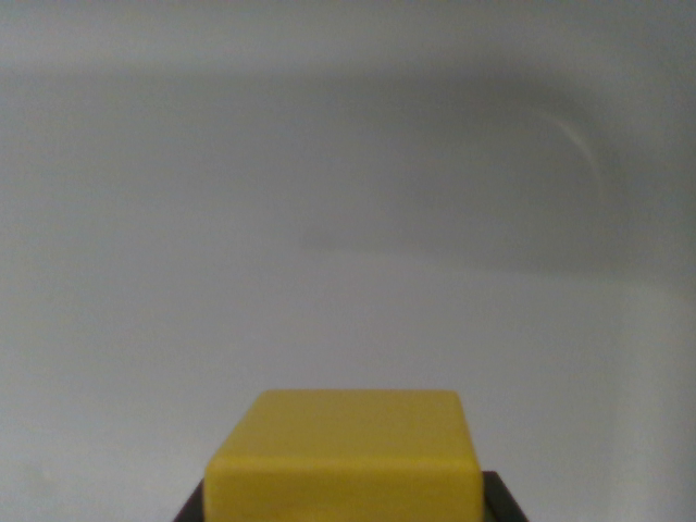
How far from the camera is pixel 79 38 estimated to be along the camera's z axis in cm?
26.7

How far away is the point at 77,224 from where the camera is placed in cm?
27.4

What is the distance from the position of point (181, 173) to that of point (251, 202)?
3.1 centimetres

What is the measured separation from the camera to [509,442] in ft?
0.85

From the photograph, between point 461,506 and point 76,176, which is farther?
point 76,176

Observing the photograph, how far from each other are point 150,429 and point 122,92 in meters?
0.14

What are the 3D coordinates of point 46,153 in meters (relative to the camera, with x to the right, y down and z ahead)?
(-0.125, -0.047, 0.273)

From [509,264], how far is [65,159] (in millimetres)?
182

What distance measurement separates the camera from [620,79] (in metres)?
0.24

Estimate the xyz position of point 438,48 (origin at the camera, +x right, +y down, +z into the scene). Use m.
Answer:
(0.032, -0.082, 0.249)

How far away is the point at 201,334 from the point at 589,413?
0.15 m

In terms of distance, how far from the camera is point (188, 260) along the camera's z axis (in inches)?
10.59

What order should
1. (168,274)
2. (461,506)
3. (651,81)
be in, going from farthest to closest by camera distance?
(168,274)
(651,81)
(461,506)

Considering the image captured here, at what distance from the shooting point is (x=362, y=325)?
0.860 ft

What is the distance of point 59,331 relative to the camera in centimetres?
27.8

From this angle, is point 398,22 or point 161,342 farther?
point 161,342

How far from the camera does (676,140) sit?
238mm
